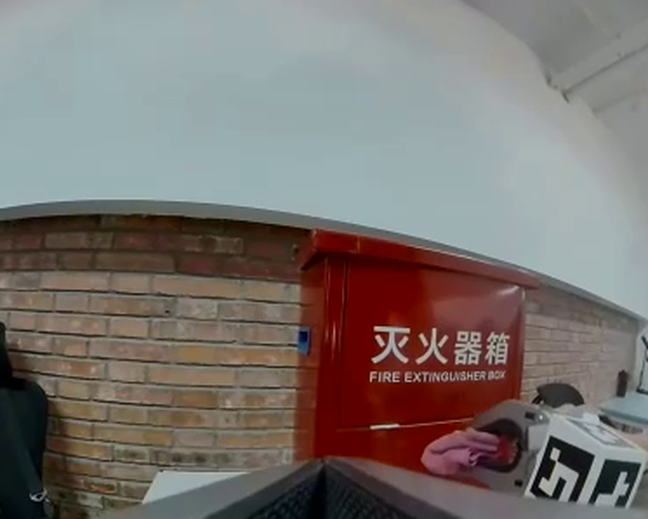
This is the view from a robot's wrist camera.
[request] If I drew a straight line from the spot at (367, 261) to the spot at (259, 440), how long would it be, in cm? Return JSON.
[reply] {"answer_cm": 61}
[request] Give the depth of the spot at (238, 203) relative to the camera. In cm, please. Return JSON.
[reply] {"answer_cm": 59}
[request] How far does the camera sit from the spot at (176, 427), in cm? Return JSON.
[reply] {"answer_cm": 54}
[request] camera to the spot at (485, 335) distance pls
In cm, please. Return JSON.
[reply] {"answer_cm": 32}
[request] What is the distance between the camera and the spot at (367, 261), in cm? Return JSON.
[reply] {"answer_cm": 30}
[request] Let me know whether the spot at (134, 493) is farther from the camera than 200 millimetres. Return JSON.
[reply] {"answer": true}
